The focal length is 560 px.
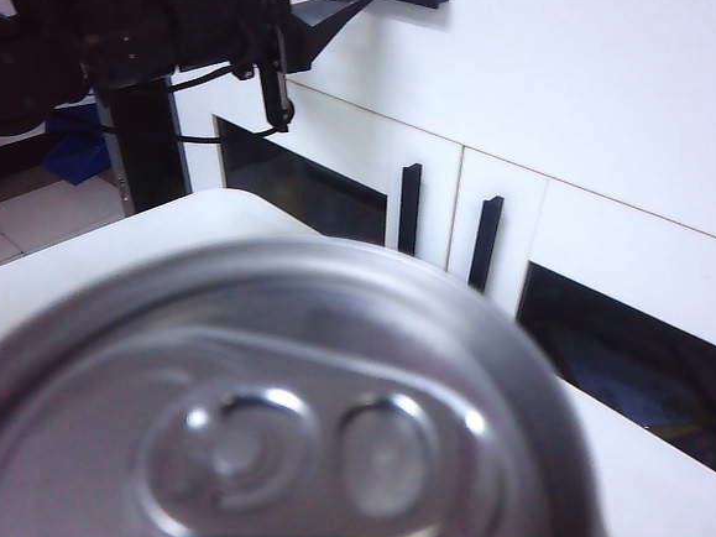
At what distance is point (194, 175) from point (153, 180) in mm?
1215

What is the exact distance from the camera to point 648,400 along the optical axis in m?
0.41

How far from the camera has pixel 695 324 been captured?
1.184ft

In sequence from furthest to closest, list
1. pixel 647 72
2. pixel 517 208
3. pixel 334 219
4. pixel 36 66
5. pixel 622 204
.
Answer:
pixel 334 219 > pixel 517 208 > pixel 622 204 > pixel 647 72 > pixel 36 66

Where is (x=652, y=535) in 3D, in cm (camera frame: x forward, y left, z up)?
(30.3, -16.0, -14.5)

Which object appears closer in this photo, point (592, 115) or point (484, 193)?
point (592, 115)

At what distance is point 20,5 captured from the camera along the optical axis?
0.27 metres

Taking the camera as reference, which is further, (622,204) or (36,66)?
(622,204)

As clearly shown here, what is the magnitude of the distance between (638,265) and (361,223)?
25.9cm

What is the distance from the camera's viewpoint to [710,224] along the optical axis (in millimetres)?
327

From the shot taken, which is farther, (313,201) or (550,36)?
(313,201)

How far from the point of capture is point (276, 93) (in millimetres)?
397

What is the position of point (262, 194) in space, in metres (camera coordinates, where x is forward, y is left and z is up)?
(0.649, 0.109, 0.085)

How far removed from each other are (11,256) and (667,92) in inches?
74.42

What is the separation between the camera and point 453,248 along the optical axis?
18.82 inches

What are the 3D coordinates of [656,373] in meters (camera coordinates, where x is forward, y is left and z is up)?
(0.397, -0.213, -0.075)

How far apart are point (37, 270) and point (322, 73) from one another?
0.29 m

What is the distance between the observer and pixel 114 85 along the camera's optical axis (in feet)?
1.02

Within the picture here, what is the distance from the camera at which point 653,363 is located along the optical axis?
395 mm

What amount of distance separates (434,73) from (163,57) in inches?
7.48

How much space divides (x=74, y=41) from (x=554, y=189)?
11.89 inches

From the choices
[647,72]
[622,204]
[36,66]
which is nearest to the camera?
[36,66]

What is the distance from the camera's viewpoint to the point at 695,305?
0.35m
